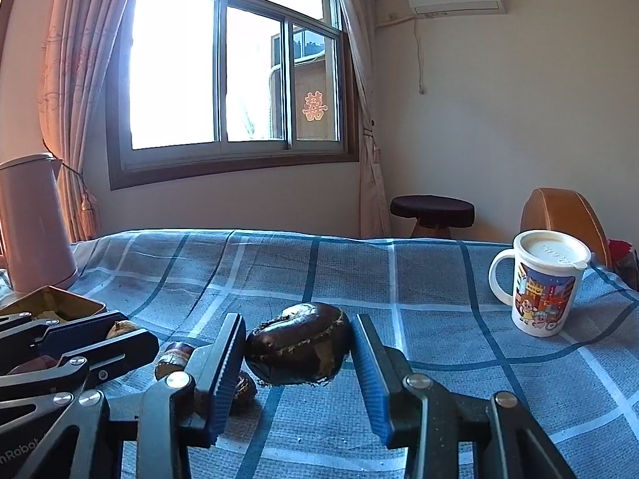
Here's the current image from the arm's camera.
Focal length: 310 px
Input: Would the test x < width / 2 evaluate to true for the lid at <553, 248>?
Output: no
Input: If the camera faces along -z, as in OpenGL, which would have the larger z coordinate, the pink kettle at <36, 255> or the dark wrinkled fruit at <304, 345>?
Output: the dark wrinkled fruit
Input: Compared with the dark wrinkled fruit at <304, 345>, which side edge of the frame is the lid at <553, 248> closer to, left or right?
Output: right
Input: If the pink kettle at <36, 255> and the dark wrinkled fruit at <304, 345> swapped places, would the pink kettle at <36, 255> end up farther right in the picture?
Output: yes
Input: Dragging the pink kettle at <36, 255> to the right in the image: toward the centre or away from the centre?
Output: toward the centre
